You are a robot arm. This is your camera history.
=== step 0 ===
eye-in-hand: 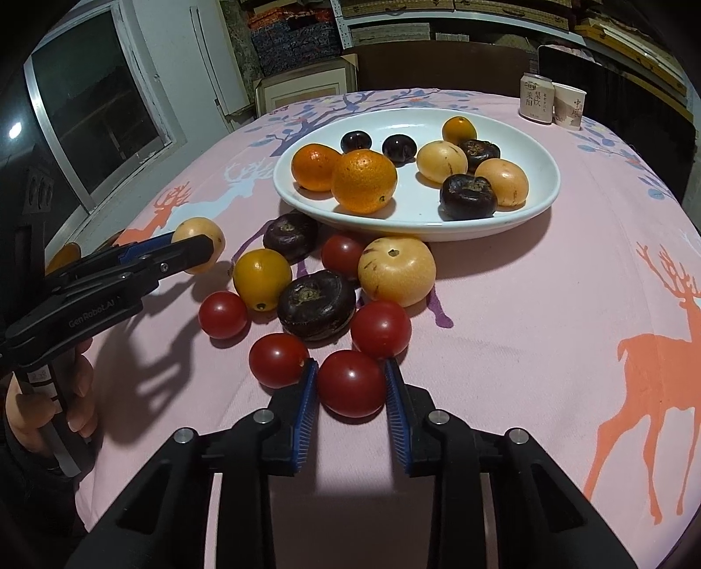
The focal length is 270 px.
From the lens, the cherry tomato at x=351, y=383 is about 11 cm away.
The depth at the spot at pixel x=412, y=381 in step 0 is 12 cm.
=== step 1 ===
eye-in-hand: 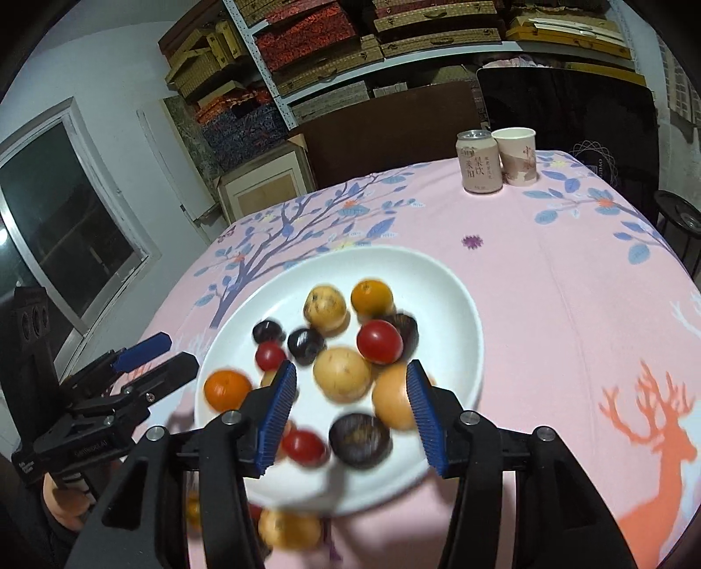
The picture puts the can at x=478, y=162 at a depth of 32 cm.
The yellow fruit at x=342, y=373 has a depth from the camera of 18 cm.
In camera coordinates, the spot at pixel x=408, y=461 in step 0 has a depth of 6 cm.
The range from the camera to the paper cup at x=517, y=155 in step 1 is 30 cm.
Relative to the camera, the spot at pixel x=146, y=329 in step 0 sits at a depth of 18 cm.
